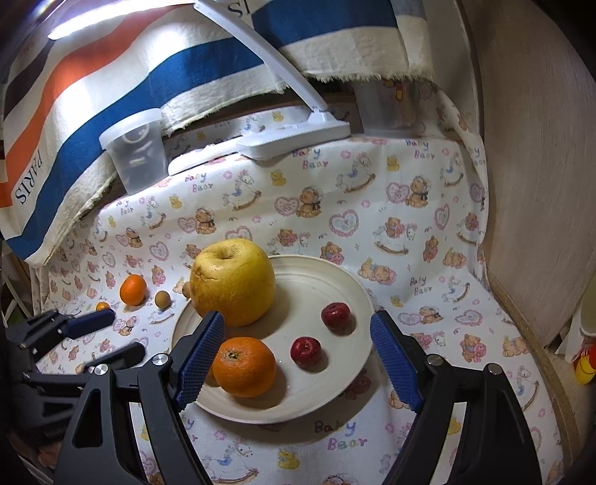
Is the camera more than 20 inches away from the point at (199, 216)?
[1] No
[2] Yes
1
Tell me how far into the scene the point at (146, 315) sits, measured from the camera.
[1] 15 inches
[2] 10 inches
2
How far into the scene is the point at (144, 188), counting from the camera?
[1] 2 inches
[2] 5 inches
[3] 21 inches
[4] 10 inches
4
Judging from the image, how far is the point at (220, 157) from the point at (144, 188)?
[1] 1 inch
[2] 2 inches
[3] 5 inches
[4] 9 inches
3
Taking the point at (282, 431) as the reference, how far behind it is the point at (400, 180) in depth?
[1] 4 inches
[2] 2 inches
1
